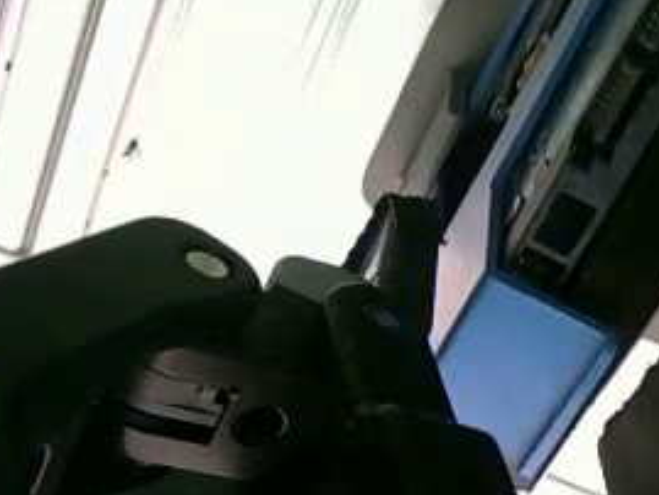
[request] Relative to the surface at [118, 464], how far back does the spot located at [559, 77] sit? (in cm) Number only.
[reply] 4.6
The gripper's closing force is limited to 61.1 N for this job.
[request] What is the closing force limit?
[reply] 61.1 N
[request] Say the depth of the surface at [493, 412]. (in cm) Number only.
[reply] 13.6
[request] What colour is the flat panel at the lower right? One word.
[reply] Blue
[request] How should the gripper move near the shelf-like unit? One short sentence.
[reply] Approach it slowly and keep the gripper clear of its edges.
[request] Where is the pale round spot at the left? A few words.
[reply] On the dark gripper arm
[request] Can you tell if the surface at [211, 182] is more than 20 centimeters away from the camera? Reply YES or NO.
[reply] YES
